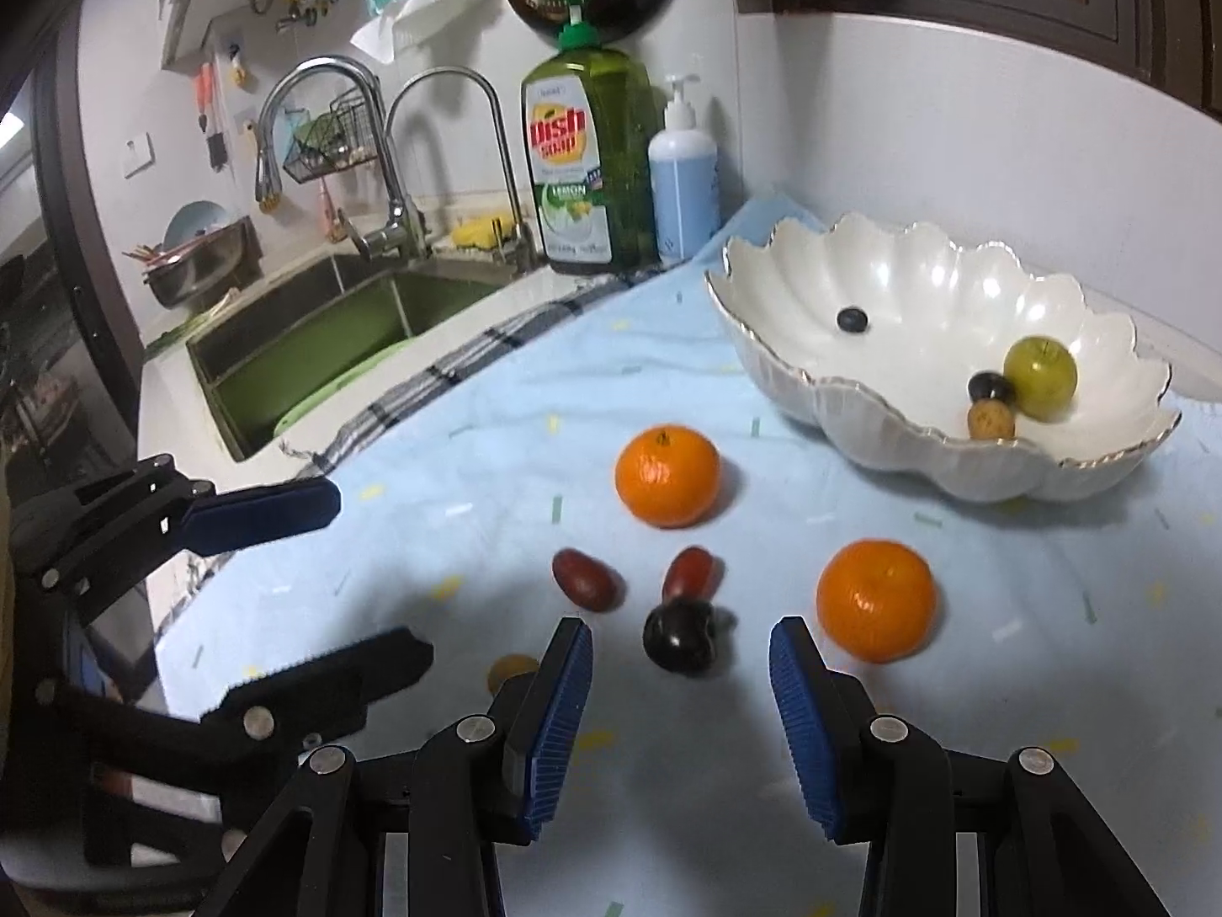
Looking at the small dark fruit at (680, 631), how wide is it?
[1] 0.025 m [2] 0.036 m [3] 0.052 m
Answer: 1
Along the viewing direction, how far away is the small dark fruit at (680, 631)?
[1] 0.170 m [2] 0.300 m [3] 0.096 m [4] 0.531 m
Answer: 1
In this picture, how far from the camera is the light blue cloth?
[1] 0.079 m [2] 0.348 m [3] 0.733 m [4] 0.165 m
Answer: 4
